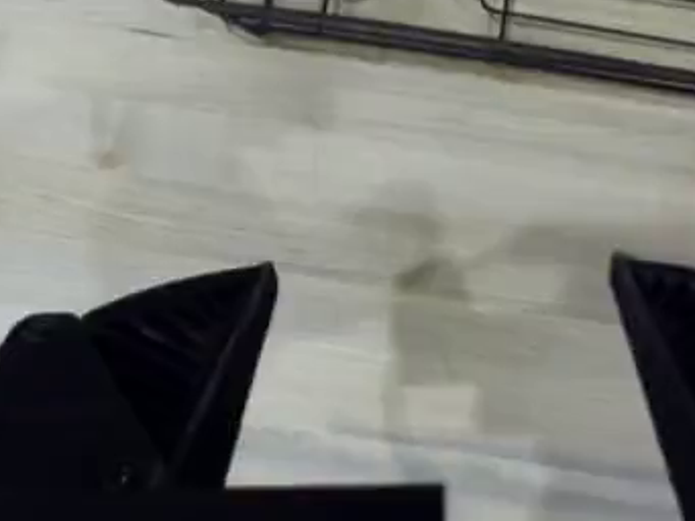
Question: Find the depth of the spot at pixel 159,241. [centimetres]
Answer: 48.0 cm

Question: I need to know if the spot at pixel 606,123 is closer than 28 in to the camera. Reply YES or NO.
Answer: YES

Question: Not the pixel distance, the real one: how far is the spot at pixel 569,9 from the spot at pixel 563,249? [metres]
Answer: 0.150 m

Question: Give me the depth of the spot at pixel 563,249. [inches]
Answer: 17.4 in

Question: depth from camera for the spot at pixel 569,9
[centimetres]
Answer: 44.2 cm

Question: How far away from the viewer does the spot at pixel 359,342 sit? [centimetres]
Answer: 46.0 cm

